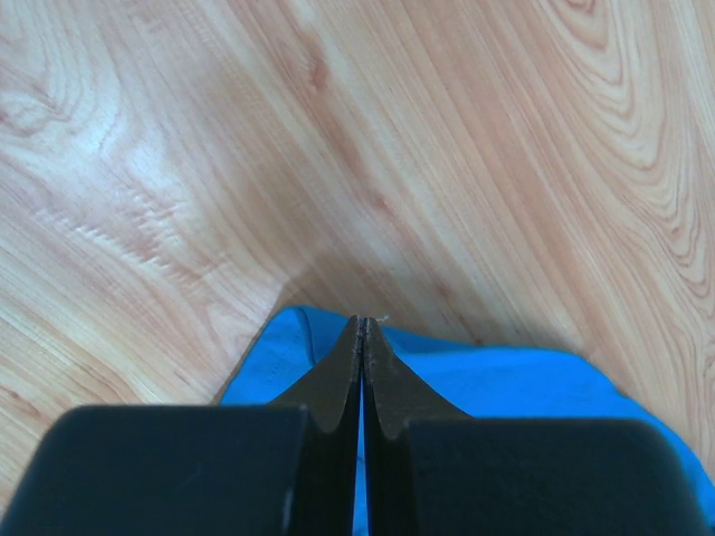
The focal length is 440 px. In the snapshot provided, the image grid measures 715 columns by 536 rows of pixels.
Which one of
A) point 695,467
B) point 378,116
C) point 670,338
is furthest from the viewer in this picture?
point 695,467

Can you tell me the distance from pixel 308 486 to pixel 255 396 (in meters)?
0.163

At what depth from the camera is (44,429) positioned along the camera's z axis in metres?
0.177

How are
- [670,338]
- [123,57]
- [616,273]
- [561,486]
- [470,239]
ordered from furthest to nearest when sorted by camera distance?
[670,338]
[616,273]
[470,239]
[123,57]
[561,486]

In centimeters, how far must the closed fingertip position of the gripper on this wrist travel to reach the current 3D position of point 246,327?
6.3

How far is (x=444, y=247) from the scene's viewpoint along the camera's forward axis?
20.2 centimetres

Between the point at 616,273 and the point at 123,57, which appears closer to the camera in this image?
the point at 123,57

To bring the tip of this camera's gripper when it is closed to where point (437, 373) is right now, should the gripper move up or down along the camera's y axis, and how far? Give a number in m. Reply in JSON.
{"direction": "down", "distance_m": 0.029}

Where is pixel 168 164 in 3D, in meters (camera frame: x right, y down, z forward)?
(-0.073, -0.039, 0.160)

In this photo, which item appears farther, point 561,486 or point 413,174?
point 413,174

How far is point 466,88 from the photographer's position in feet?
0.598

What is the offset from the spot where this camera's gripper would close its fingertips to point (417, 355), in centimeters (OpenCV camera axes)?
(2.5, 1.9, 5.5)

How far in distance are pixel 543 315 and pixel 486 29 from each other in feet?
0.464

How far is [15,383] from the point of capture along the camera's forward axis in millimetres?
168

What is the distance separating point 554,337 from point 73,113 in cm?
24.1

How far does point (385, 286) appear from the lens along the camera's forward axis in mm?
200

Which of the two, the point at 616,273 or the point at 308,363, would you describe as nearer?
the point at 308,363

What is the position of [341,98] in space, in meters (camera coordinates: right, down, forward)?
(-0.009, -0.067, 0.170)

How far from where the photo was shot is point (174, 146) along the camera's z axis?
0.159 metres

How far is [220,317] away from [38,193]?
78 mm

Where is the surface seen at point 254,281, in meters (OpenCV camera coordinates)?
(-0.046, 0.005, 0.182)

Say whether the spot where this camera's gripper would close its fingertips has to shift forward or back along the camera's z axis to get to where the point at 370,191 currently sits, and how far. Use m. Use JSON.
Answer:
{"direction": "forward", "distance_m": 0.035}

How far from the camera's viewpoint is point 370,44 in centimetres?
16.6

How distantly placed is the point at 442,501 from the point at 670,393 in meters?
0.325

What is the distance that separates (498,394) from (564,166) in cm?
11.9

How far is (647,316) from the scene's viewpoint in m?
0.254

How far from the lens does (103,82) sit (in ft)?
0.480
